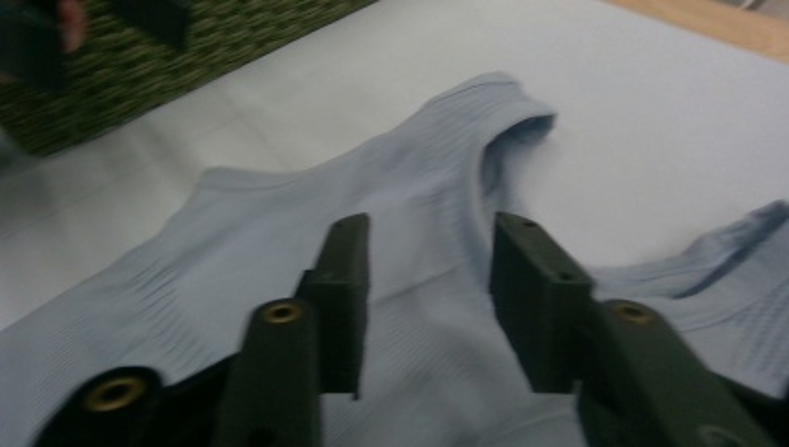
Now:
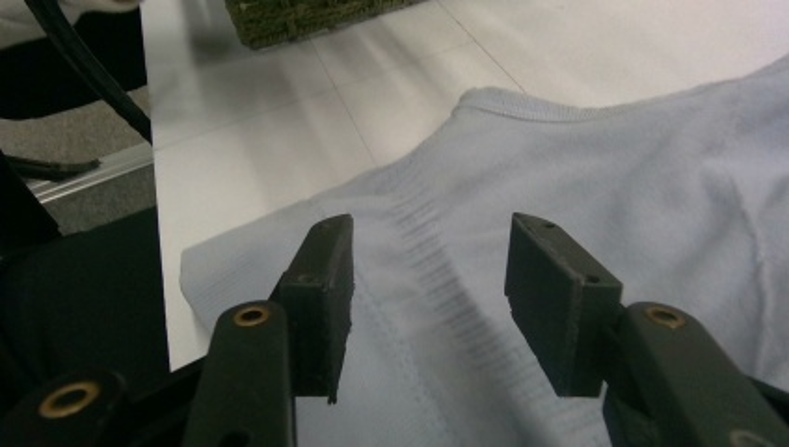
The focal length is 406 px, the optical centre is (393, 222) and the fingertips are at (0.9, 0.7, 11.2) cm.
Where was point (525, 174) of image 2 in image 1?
[246, 231]
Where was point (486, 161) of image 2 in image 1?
[213, 230]
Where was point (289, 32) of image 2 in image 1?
[72, 137]
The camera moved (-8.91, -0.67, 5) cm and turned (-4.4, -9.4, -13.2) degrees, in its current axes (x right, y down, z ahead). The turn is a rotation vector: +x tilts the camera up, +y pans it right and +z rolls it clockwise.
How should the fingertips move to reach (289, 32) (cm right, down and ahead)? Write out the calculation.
In image 1: (72, 137)
Lens distortion: small
Corrected for the turn = (72, 137) rotated by (4.4, 9.4, 13.2) degrees = (190, 56)
Shift in x = 190 − 289 = -99 px
Pixels from centre = 190 − 393 = -203 px
Depth = (focal length × move right − pixels from centre × move ahead) ÷ shift = (406 × (-8.91) − (-203) × 5) ÷ (-99) = (-3617.46 − (-1015)) ÷ (-99) = -2602.46 ÷ (-99) = 26.3 cm
Right of the camera = (x − centre x) × depth ÷ focal length = (289 − 393) × 26.3 ÷ 406 = -6.7 cm
Down from the camera = (y − centre y) × depth ÷ focal length = (32 − 222) × 26.3 ÷ 406 = -12.3 cm
Offset = (right, down, depth) − fingertips = (-6.7, -12.3, 26.3) − (0.9, 0.7, 11.2) = (-7.6, -13.0, 15.1) cm
Between the fingers? no
